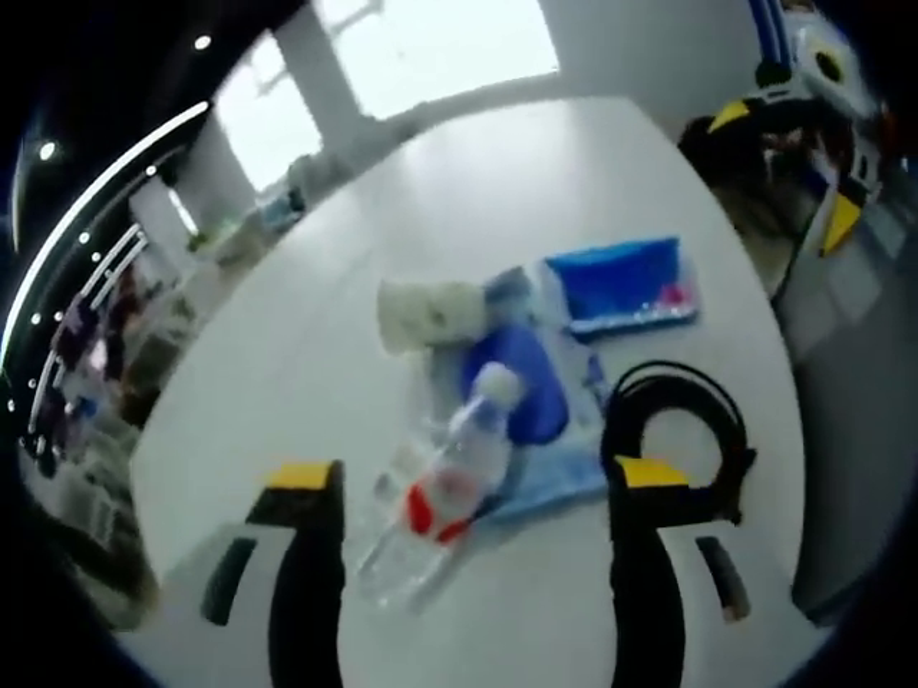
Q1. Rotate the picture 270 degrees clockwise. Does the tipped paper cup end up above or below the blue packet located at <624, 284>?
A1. below

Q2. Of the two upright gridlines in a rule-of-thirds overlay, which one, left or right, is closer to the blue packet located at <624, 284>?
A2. right

